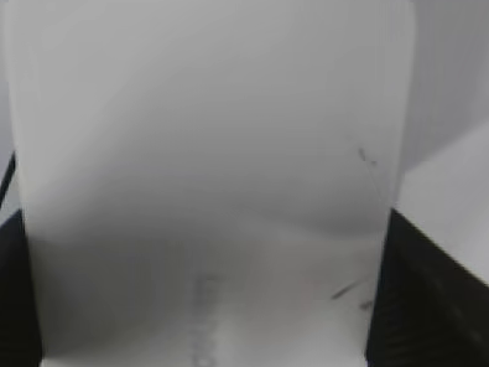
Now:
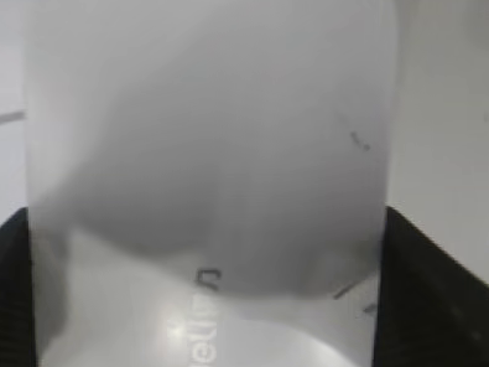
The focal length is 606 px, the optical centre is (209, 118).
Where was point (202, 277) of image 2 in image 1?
moved
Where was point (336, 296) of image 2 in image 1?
moved
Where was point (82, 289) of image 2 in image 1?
moved
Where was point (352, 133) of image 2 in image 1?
moved
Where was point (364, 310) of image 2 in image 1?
moved
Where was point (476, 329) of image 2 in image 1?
on the gripper
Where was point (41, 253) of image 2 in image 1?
on the gripper
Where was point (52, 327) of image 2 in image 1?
moved
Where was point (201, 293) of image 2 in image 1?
moved
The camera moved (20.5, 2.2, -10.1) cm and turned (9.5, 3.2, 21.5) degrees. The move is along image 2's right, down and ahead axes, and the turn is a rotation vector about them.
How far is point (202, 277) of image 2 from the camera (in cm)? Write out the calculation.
In image 1: it moved, so can't triangulate
Depth by eye ≈ 10.9 cm
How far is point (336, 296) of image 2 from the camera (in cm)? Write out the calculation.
In image 1: it moved, so can't triangulate
Depth by eye ≈ 11.1 cm
